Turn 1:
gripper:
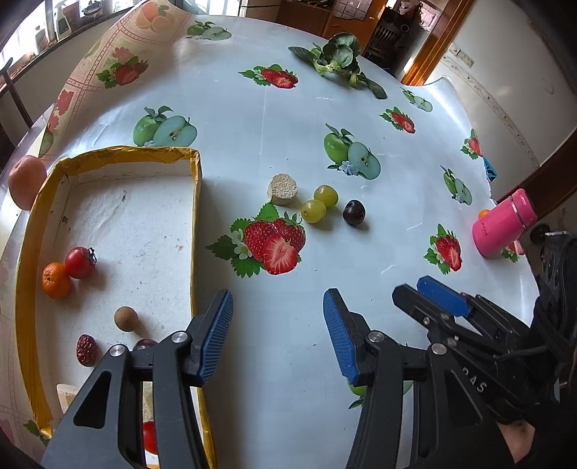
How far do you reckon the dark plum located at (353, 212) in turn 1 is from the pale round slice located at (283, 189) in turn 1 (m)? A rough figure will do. 0.08
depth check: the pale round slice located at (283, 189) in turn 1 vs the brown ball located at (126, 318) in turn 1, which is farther pale round slice
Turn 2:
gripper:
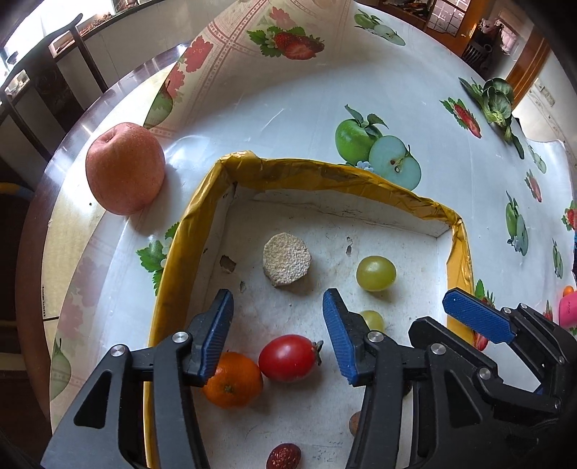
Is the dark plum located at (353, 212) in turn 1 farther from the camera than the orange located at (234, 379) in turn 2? yes
